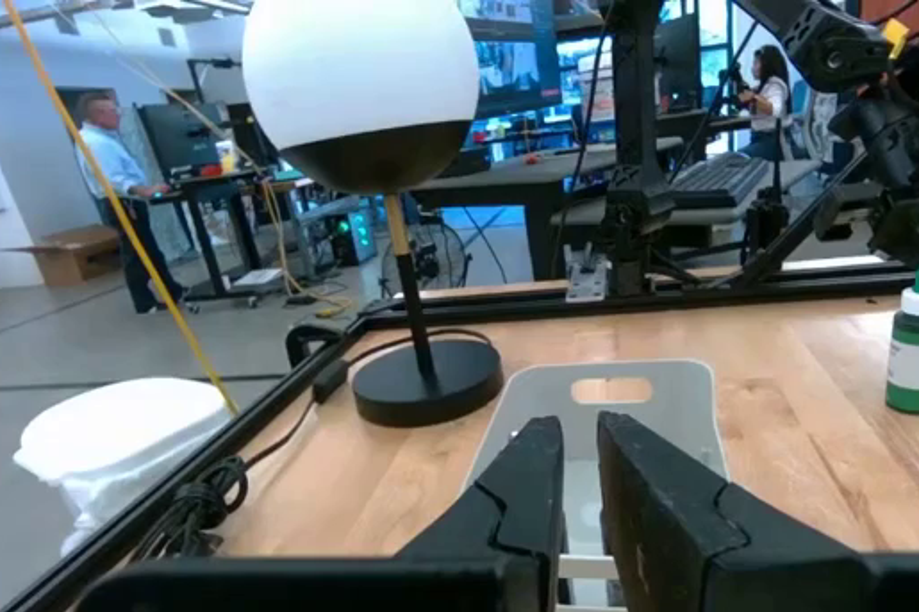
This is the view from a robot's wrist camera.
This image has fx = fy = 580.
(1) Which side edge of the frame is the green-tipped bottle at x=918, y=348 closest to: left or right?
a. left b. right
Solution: b.
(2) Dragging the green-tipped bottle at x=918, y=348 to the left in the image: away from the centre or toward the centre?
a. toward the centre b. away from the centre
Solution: a.
